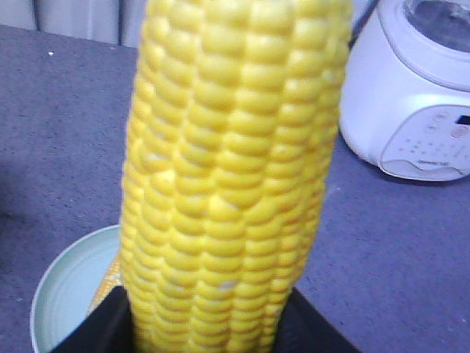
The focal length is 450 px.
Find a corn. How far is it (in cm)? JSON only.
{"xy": [231, 126], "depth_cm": 8.0}
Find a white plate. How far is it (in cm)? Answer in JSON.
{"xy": [66, 289], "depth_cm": 43.3}
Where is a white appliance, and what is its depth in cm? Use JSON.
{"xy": [421, 96], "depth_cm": 49.8}
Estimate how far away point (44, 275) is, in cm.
43.1
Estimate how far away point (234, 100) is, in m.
0.078
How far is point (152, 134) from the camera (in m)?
0.086
